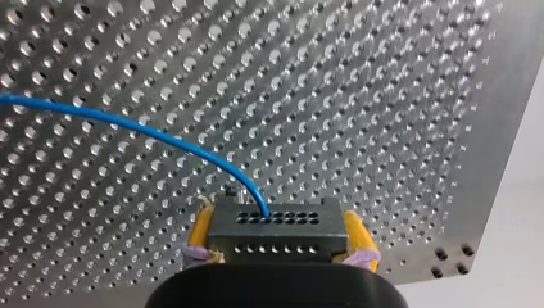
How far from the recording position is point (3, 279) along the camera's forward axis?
352 mm

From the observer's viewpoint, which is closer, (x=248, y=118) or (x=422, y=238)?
(x=248, y=118)

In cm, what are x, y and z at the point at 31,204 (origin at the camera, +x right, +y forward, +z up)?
(-19.5, 31.2, -3.2)

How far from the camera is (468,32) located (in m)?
0.28

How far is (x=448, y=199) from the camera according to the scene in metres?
0.37

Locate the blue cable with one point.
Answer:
(141, 128)

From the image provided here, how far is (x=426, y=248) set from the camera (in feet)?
1.33

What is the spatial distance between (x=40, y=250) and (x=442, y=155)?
0.36 m

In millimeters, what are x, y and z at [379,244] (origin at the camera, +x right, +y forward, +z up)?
(107, 394, -81)

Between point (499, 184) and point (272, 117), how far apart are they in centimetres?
23.4

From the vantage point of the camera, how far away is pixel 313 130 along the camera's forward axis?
310mm

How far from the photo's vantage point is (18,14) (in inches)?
9.35

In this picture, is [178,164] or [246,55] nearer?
[246,55]

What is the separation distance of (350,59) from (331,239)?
0.20m

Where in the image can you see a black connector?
[279, 231]

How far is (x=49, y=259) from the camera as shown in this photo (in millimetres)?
346

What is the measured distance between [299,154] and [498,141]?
177 mm

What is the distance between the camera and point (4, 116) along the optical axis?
271 millimetres

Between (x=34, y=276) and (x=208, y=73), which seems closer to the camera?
(x=208, y=73)
